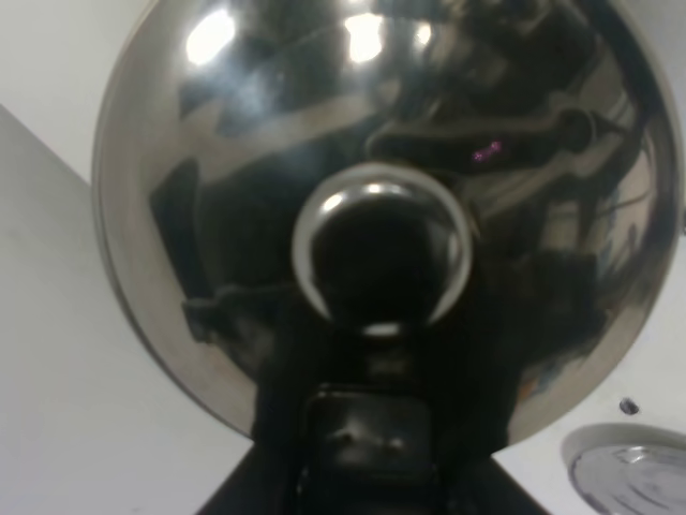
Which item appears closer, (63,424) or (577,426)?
(577,426)

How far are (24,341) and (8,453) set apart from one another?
74mm

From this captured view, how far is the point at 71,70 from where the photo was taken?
11.59 inches

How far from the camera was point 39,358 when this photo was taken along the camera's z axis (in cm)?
44.4

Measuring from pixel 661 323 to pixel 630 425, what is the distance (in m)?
0.07

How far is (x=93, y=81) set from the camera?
29.2cm

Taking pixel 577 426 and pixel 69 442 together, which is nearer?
pixel 577 426

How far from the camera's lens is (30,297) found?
45.0 cm

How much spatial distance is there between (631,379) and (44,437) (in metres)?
0.36

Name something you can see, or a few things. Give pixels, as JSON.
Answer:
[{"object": "stainless steel teapot", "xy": [381, 193]}]

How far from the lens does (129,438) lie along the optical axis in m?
0.46

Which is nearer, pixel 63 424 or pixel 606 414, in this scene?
pixel 606 414

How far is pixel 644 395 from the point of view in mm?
269

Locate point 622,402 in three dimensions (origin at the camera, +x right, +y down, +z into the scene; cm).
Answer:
(11.7, 6.0, 27.9)

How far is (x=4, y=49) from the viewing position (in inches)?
12.01

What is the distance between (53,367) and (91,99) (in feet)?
0.73

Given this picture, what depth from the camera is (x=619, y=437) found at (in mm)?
298

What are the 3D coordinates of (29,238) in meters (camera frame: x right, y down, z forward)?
(-0.216, -0.015, 0.444)
